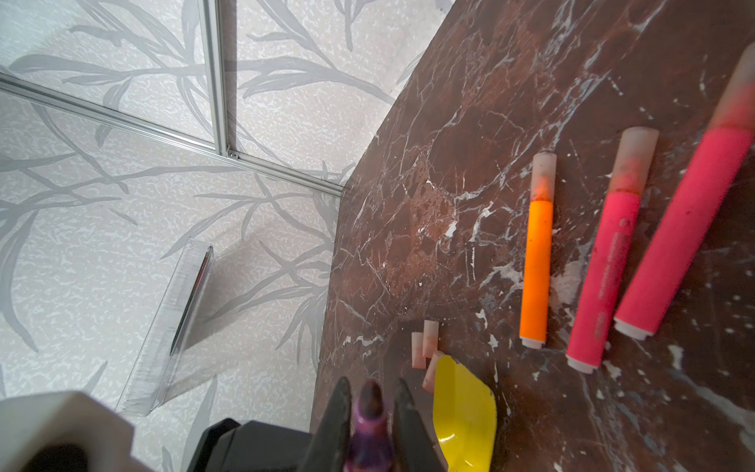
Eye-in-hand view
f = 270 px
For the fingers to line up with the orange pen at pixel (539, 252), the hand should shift 0.125 metres to the right.
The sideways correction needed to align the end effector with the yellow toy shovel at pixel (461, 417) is 0.080 metres to the right.
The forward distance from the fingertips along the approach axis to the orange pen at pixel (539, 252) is 0.102 metres.
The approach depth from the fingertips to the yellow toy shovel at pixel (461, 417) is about 0.072 metres.
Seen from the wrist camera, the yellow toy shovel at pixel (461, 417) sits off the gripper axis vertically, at 0.137 metres down.
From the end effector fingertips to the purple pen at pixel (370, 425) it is 0.025 metres.
